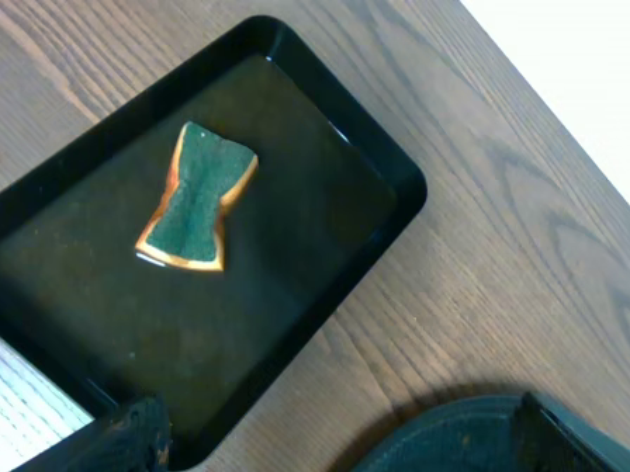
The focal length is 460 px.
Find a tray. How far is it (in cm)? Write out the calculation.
Position in the image: (132, 329)
Opposite edges: (49, 376), (321, 61)
Apparent size = √((321 − 49)² + (376 − 61)²) = 416 px
Real size ≈ 27.6 cm
Distance = focal length × real size / apparent size = 460 × 27.6 / 416 = 30.5 cm
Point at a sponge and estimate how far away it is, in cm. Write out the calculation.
Position in the image: (214, 163)
Opposite edges: (175, 266), (226, 140)
Apparent size = √((226 − 175)² + (266 − 140)²) = 136 px
Real size ≈ 9.1 cm
Distance = focal length × real size / apparent size = 460 × 9.1 / 136 = 30.8 cm
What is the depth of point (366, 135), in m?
0.36
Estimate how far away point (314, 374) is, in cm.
33.6
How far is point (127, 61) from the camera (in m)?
0.33
